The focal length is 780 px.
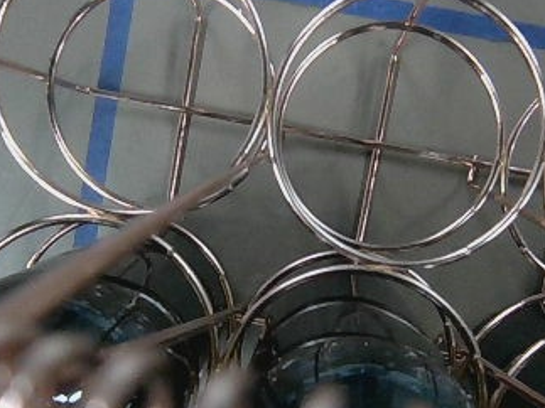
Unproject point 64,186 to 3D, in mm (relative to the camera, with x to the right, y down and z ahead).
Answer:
(-93, -8, 360)

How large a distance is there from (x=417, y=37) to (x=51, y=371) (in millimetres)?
236

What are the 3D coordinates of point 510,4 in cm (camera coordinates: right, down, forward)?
(10.4, -8.7, 34.5)

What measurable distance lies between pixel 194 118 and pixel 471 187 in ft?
0.418

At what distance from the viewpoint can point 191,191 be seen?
13.55 inches

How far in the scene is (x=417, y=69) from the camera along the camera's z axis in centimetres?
34.8

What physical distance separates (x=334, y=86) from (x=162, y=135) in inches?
3.14

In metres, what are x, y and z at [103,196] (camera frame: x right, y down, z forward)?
(-0.074, -0.003, 0.349)

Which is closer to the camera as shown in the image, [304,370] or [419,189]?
[304,370]

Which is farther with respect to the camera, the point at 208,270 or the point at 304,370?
the point at 208,270

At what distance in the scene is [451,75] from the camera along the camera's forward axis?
34.7cm

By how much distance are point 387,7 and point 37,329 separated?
0.722 feet

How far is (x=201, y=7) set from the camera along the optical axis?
353 mm

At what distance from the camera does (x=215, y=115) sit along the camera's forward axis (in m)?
0.352

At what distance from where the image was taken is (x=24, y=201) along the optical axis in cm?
36.1

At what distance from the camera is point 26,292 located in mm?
208

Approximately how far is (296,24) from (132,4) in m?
0.073

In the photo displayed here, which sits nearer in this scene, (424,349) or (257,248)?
(424,349)

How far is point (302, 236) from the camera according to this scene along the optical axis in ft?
1.155

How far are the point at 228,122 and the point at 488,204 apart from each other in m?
0.122

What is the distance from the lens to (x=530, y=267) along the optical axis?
347 millimetres
